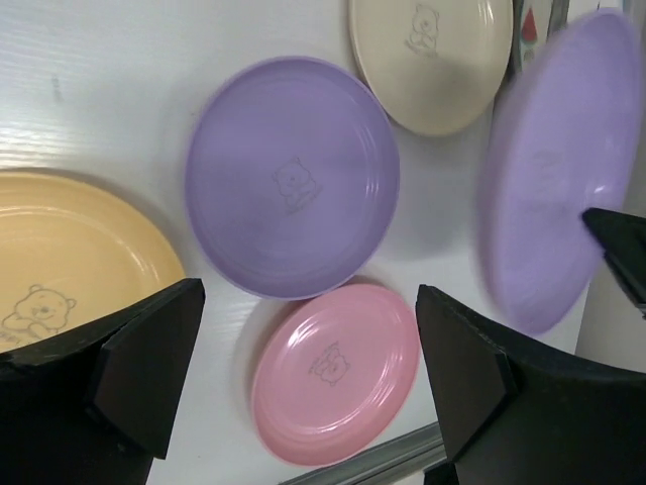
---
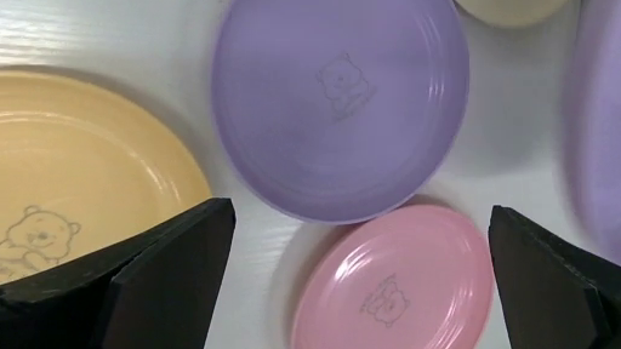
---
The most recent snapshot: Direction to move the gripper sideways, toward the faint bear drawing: left.
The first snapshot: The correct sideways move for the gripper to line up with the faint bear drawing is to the left.
